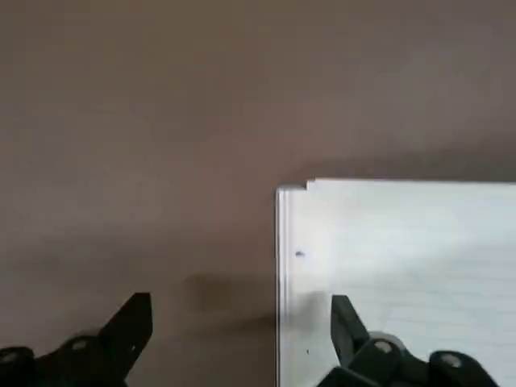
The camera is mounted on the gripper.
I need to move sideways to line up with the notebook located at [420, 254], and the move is 9.1 cm right.
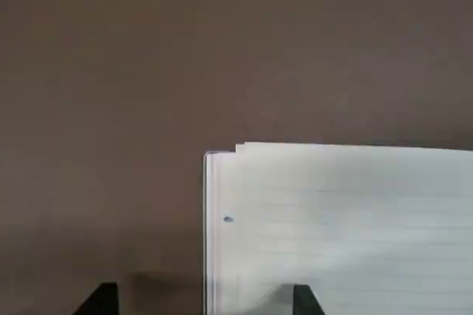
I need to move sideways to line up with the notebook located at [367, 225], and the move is 8.2 cm right.
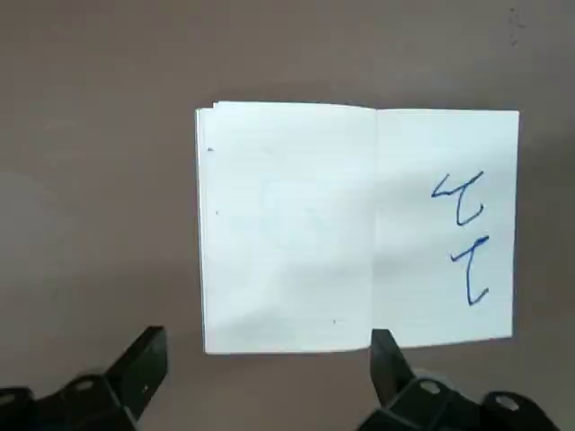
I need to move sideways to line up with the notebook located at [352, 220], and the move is 6.1 cm right.
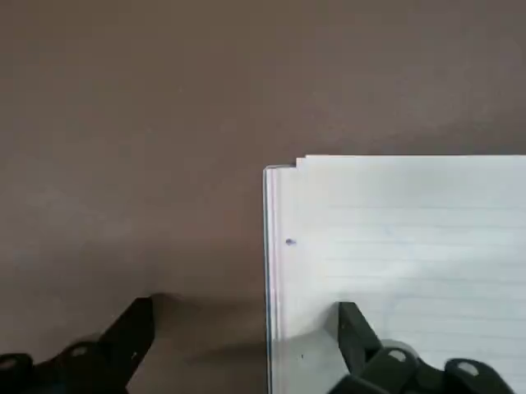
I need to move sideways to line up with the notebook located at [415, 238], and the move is 7.6 cm right.
